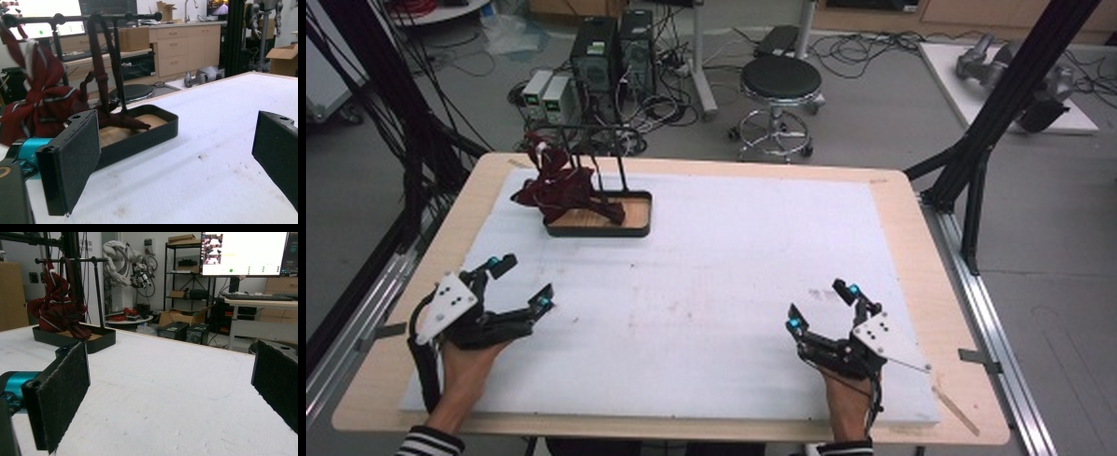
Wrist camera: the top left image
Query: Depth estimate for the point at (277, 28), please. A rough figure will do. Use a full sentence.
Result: The distance from the camera to the point at (277, 28) is 3.22 m.
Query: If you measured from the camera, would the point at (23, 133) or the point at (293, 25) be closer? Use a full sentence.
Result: The point at (23, 133) and the point at (293, 25) differ in depth, and the closer of them is the point at (23, 133).
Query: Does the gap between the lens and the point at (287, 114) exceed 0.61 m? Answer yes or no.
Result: no
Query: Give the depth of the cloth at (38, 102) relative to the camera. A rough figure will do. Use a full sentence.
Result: Seen from the camera, the cloth at (38, 102) lies at a depth of 0.25 m.
